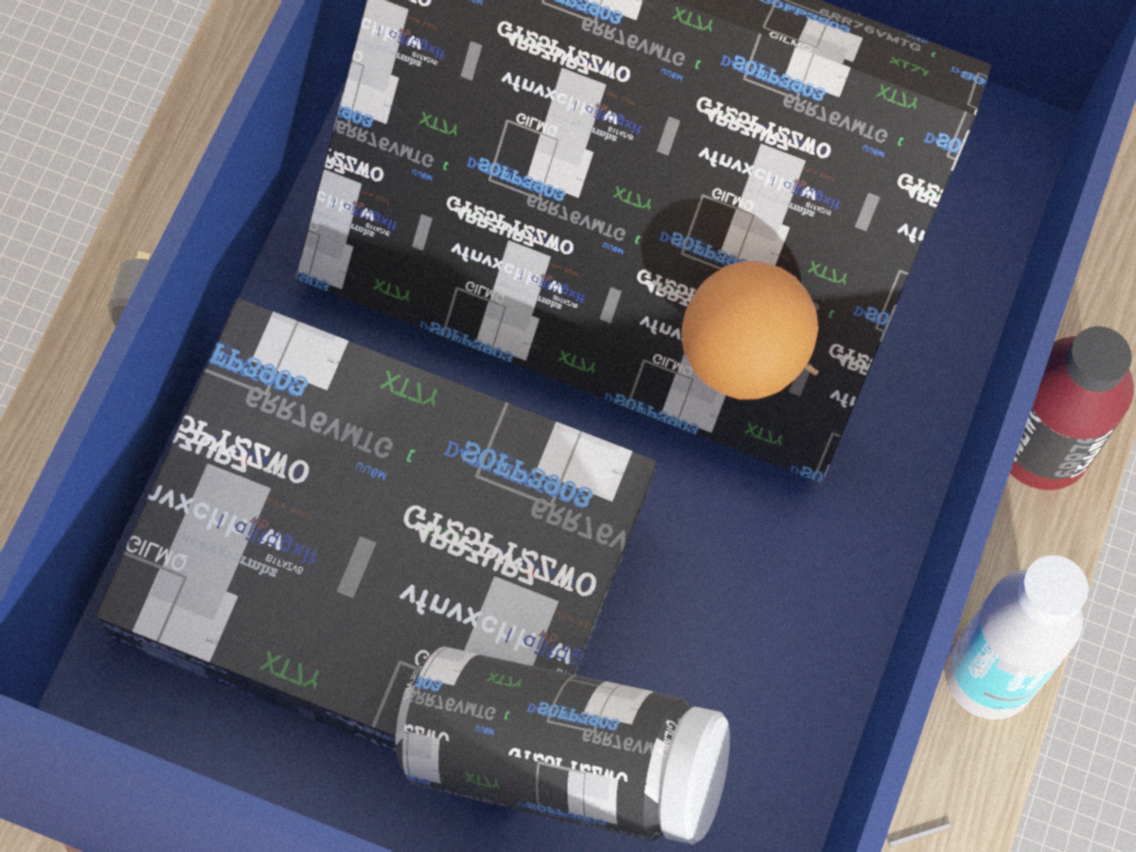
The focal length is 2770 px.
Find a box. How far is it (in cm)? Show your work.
Position in the image: (364, 528)
Endpoints: (163, 463), (591, 632)
Size in the image = √((591 − 163)² + (632 − 463)²) = 460 px
Actual size ≈ 22.0 cm
Depth = focal length × actual size ÷ size in the image = 2770 × 22.0 ÷ 460 = 132.5 cm
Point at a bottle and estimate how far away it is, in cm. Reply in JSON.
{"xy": [1074, 408], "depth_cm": 137.6}
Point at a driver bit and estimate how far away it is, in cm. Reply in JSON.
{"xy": [919, 835], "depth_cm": 136.5}
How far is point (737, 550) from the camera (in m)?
1.417
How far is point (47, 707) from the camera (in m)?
1.346
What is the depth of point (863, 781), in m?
1.275
